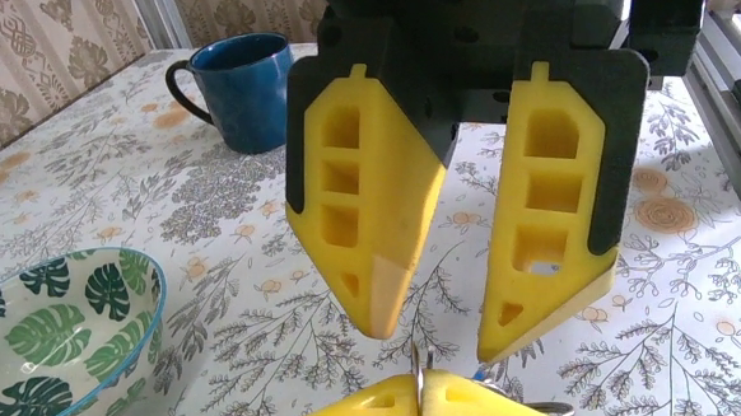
Horizontal move in the image needed to bring the dark blue mug to the leaf-patterned bowl at (x=80, y=314): left.
Vertical direction in the photo, the dark blue mug to the leaf-patterned bowl at (x=80, y=314): down.
